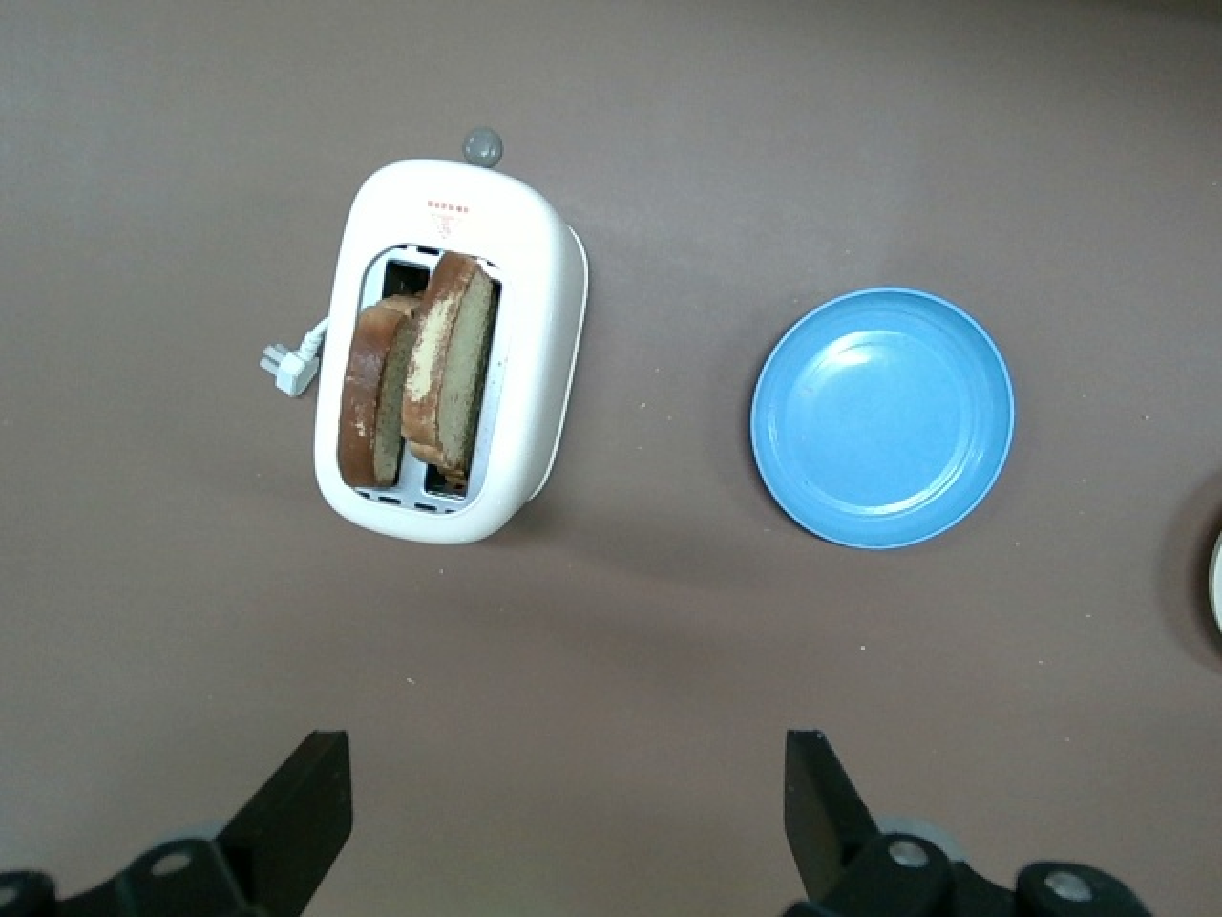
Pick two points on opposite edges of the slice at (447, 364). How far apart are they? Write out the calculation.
Physical size ~ 10.7 cm
Edges: (432, 463), (464, 257)
Size in the image = sqrt((464 - 432)**2 + (463 - 257)**2) = 208 px
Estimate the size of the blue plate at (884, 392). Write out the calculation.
Physical size ~ 19.8 cm
Edges: (751, 418), (1012, 418)
Size in the image = 1012 - 751 = 261 px
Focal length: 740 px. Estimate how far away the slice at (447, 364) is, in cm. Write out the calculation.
Depth = focal length * physical size / size in the image = 740 * 10.7 / 208 = 38.1 cm
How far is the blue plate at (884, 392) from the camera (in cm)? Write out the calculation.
Depth = focal length * physical size / size in the image = 740 * 19.8 / 261 = 56.1 cm
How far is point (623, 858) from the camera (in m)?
0.645
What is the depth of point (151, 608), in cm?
62.5
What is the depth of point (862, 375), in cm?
56.7
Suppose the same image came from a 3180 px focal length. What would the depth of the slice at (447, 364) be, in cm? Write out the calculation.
Depth = focal length * physical size / size in the image = 3180 * 10.7 / 208 = 163.6 cm
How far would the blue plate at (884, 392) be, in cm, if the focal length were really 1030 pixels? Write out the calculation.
Depth = focal length * physical size / size in the image = 1030 * 19.8 / 261 = 78.1 cm
